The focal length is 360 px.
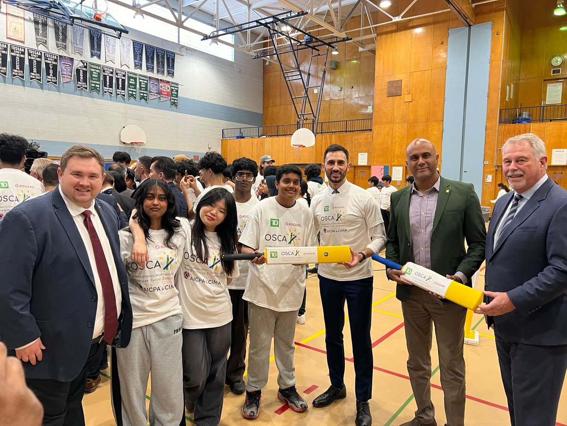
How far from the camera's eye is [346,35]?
14.7 meters

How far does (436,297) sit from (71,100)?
15.1 meters

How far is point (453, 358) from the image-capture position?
2.45 m

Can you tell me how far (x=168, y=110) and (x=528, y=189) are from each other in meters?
17.1

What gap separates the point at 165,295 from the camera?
222 cm

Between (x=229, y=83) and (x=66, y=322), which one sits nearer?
(x=66, y=322)

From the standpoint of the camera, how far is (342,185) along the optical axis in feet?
9.73

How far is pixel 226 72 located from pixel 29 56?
31.2 ft

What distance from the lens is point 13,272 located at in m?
1.60

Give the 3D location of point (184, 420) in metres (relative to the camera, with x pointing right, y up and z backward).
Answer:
(-0.67, -1.41, -2.43)

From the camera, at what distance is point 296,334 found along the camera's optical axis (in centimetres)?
448

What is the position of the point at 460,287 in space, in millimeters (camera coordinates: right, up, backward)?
(1062, -443, -2143)

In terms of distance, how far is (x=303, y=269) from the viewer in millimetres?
2896

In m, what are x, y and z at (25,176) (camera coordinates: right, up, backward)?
(-2.49, 0.35, -3.45)

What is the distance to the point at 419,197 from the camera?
8.60 feet

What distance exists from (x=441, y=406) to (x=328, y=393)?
95 cm

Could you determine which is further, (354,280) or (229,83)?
(229,83)

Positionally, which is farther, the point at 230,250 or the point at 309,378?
the point at 309,378

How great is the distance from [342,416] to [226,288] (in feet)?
4.66

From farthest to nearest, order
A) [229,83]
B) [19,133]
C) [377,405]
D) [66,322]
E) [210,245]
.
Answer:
[229,83], [19,133], [377,405], [210,245], [66,322]

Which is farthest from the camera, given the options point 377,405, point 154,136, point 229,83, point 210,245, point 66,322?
point 229,83

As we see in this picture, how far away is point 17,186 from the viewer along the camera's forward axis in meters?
3.39

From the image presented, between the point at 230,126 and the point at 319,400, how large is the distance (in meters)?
18.6
